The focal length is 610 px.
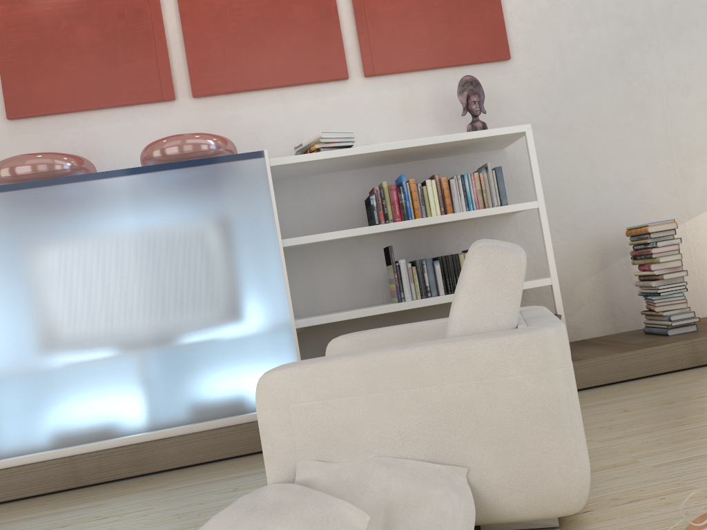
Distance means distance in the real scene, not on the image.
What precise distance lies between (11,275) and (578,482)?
2766 millimetres

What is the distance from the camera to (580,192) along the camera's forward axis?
417 centimetres

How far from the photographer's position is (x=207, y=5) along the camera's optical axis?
3.89 m

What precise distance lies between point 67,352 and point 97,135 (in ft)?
4.76

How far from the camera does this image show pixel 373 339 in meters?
2.53

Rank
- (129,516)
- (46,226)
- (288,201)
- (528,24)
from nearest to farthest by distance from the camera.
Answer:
(129,516), (46,226), (288,201), (528,24)

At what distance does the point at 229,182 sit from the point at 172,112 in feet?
3.20

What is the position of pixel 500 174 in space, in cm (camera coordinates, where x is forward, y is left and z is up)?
(368, -89, 54)

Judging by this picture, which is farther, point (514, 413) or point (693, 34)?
point (693, 34)

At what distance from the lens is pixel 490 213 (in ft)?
11.8

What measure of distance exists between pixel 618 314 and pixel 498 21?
214cm

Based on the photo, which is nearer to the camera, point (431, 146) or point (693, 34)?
point (431, 146)

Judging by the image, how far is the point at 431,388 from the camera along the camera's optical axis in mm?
1697

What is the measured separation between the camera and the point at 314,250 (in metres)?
3.93

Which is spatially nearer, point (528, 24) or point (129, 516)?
point (129, 516)

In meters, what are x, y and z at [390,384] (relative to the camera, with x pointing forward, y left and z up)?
(1.72, -0.10, -0.34)

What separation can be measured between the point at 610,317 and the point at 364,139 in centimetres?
205

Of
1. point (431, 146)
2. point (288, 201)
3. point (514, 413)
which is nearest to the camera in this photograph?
point (514, 413)

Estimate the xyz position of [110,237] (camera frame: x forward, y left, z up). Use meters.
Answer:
(3.13, 1.24, 0.14)

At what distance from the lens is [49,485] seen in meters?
3.00

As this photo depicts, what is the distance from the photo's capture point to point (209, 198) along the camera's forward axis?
10.5 feet

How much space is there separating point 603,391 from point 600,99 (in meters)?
2.08

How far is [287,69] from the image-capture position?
3.93 meters
